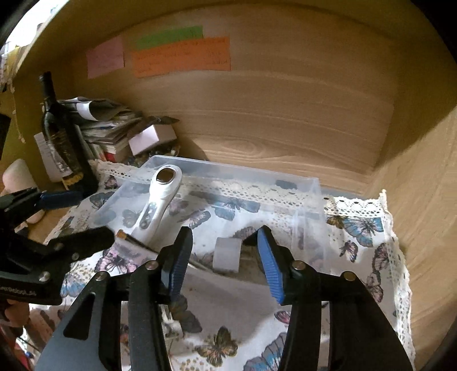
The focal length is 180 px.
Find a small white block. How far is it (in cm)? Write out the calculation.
Location: (227, 254)
Edges: (212, 253), (240, 256)
Size in pixels = √((240 − 212)² + (256 − 253)²) = 28 px
Actual size ≈ 3.0 cm
Distance = focal length × actual size ÷ size in pixels = 180 × 3.0 ÷ 28 = 19.3 cm
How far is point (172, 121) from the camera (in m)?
0.336
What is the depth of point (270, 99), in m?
0.266
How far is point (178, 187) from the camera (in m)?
0.251
